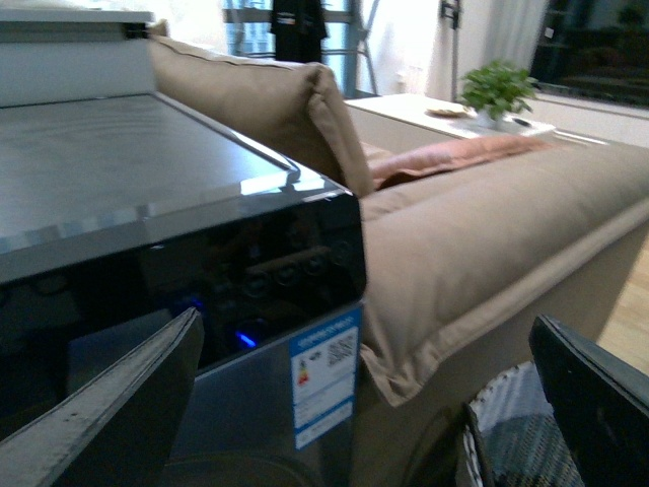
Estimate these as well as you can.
Query: Point to a blue-white label, then give the depth in centimetres.
Result: (327, 376), 35.0 centimeters
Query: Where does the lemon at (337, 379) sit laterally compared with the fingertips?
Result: I'd need a view that shows the lemon, and this one doesn't.
